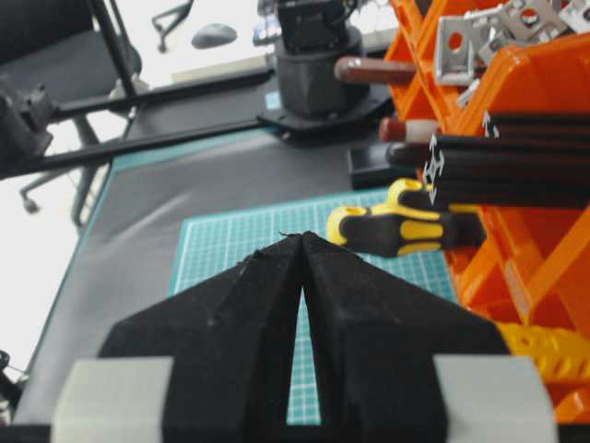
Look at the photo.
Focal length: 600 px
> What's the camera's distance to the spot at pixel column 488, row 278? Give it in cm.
29.5
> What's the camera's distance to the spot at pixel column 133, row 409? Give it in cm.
6.4
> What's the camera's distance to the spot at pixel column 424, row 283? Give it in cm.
53.9
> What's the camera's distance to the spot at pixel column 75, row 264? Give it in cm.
66.0
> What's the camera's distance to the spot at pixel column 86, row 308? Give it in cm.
60.4
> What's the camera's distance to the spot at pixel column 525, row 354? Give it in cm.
26.7
